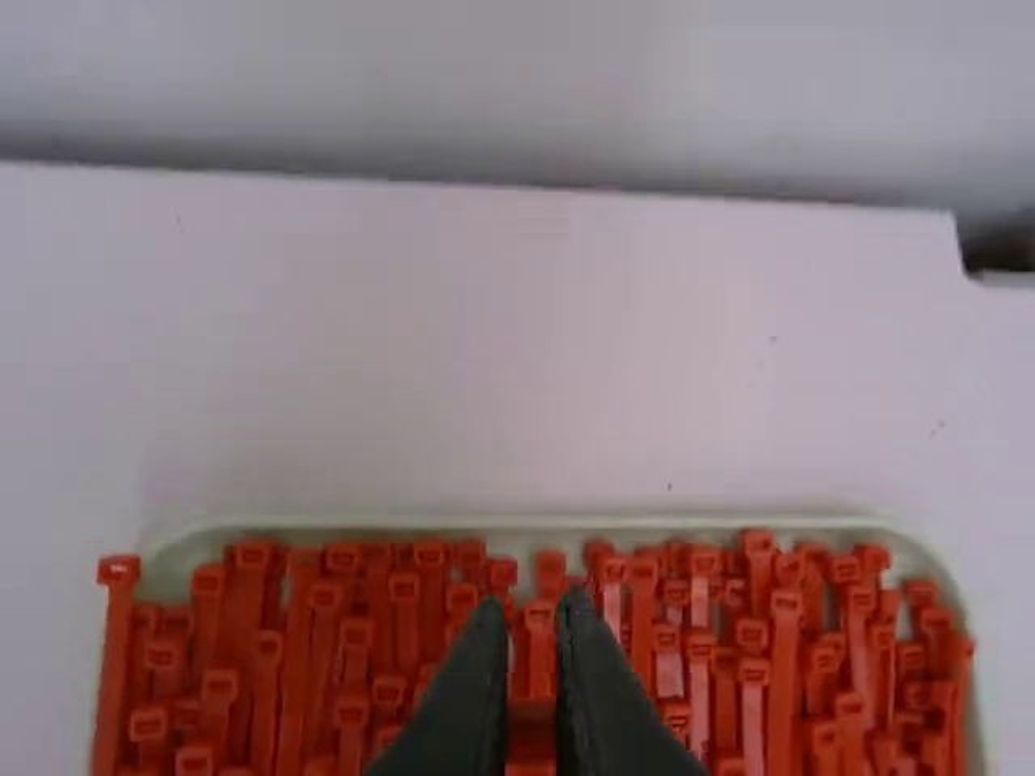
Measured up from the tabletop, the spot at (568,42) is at 4.6 cm.
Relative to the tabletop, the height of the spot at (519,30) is 4.9 cm.
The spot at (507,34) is 4.7 cm above the tabletop.
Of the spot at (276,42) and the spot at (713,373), the spot at (276,42) is higher.
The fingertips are 10.7 cm off the tabletop.
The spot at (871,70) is 4.6 cm above the tabletop.
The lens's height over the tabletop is 20.6 cm.
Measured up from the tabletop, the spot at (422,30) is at 4.6 cm.
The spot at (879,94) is 3.6 cm above the tabletop.
